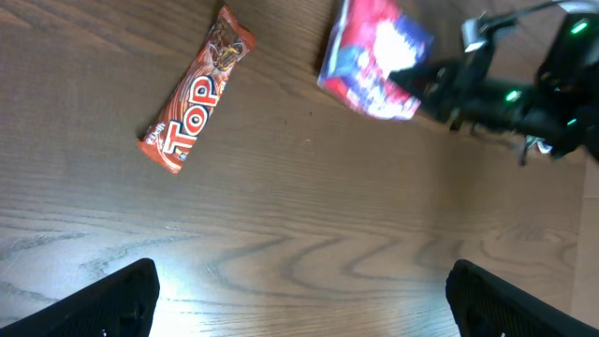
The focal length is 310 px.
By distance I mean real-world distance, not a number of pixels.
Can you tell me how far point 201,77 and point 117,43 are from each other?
84 millimetres

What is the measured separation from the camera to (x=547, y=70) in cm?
30.6

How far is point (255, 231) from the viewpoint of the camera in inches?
14.59

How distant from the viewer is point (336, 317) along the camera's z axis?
0.431m

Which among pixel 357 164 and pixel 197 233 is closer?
pixel 197 233

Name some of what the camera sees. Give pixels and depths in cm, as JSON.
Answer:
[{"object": "orange-red candy bar", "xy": [196, 94], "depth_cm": 31.5}]

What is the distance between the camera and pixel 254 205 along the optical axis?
36.8 cm

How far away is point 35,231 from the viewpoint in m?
0.275

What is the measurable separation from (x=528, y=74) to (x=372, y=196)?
46.8 cm

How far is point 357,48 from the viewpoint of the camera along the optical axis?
0.350 metres

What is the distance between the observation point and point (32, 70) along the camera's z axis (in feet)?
0.881

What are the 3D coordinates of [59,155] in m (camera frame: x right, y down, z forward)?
(-0.226, -0.012, 0.280)

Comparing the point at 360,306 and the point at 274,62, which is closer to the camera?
the point at 274,62

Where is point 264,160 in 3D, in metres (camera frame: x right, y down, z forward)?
(-0.046, -0.010, 0.372)

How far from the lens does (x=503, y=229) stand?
0.607m

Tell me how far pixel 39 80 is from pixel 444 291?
0.628 metres

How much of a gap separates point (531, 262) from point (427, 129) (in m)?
0.435
